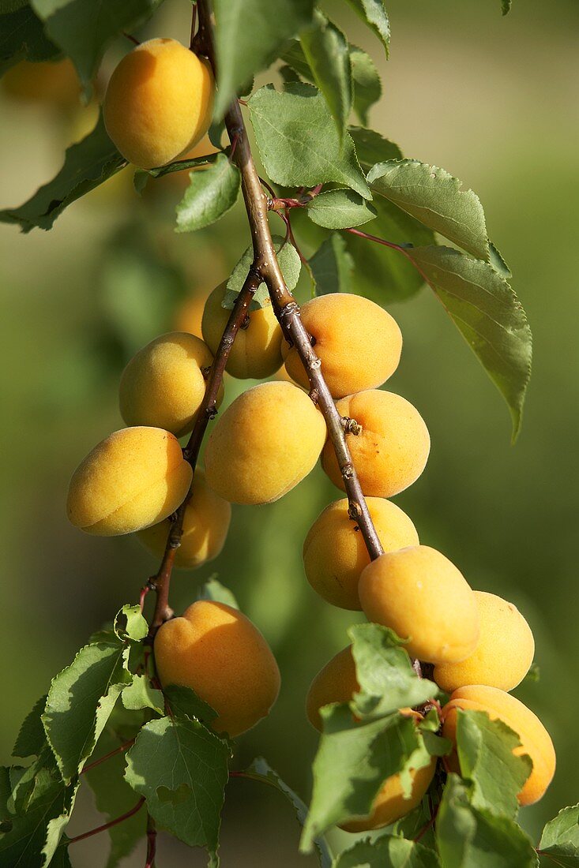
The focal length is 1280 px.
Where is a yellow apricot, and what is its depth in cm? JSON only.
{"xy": [219, 664], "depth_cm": 42.0}
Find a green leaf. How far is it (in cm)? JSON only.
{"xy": [483, 318], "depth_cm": 44.2}
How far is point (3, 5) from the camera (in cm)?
43.4
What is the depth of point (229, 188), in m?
0.401
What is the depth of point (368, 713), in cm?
35.2
